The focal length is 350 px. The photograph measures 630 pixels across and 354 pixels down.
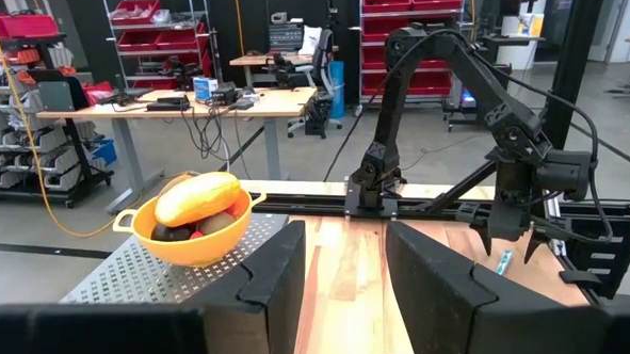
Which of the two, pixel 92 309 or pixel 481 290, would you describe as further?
pixel 481 290

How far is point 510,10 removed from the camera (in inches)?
138.81

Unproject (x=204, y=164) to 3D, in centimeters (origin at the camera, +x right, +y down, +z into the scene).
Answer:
(-105.9, -11.7, 329.6)

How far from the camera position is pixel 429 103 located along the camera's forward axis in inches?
186.99

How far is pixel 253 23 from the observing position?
486.1 centimetres

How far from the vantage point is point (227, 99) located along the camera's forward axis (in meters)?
2.292

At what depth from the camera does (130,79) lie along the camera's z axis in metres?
4.647

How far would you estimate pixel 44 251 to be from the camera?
88.24 inches

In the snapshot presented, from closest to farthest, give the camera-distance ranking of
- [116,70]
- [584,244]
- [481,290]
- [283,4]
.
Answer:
[481,290]
[584,244]
[283,4]
[116,70]

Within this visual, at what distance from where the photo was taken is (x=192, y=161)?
3.389m

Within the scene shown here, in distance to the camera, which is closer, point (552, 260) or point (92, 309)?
point (92, 309)

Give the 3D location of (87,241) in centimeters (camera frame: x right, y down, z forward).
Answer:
(-154.0, 43.8, 232.0)

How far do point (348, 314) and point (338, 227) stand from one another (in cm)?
25.5

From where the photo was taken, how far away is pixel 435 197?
81.8 centimetres

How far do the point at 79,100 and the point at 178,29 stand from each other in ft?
9.377

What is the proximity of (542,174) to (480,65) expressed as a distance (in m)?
0.205

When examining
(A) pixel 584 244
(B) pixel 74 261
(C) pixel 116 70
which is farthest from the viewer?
(C) pixel 116 70

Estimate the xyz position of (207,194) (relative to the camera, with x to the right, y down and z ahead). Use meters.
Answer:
(-0.133, 0.022, 0.427)

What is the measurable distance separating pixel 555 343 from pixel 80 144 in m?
3.373

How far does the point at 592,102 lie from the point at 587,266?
198.44 inches

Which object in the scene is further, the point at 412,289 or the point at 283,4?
the point at 283,4

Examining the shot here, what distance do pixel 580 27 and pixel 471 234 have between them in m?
0.435

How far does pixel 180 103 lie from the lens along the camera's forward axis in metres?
2.268
